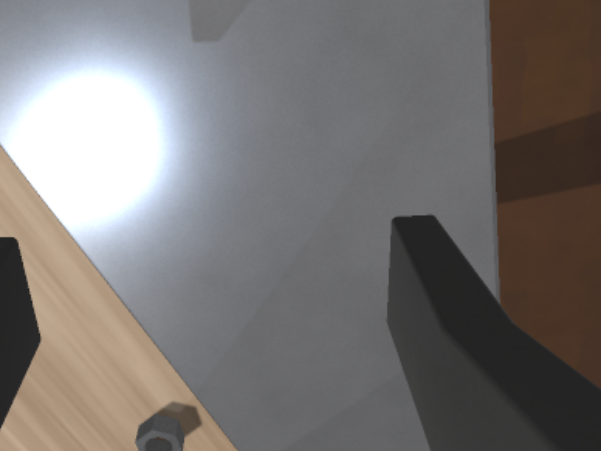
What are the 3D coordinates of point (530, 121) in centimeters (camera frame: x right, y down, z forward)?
(40.5, -18.6, 114.4)

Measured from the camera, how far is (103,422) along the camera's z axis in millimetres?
245

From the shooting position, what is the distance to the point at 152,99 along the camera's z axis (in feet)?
0.61

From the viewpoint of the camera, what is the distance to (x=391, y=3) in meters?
0.18

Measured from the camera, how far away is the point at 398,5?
0.18 meters

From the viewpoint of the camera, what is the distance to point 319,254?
0.705 feet

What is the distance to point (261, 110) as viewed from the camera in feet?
0.62

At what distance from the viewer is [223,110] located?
189mm

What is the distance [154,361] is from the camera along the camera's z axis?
9.15 inches
